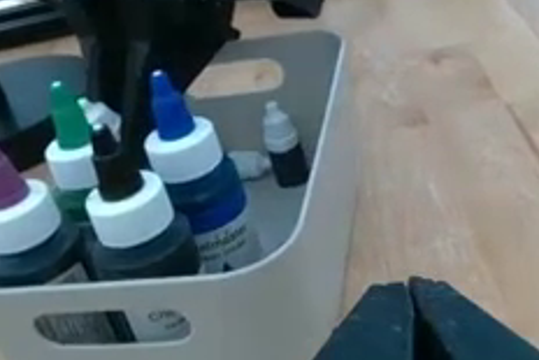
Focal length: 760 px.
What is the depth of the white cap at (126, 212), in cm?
25.3
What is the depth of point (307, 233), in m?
0.26
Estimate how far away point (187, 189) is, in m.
0.28
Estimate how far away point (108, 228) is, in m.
0.25
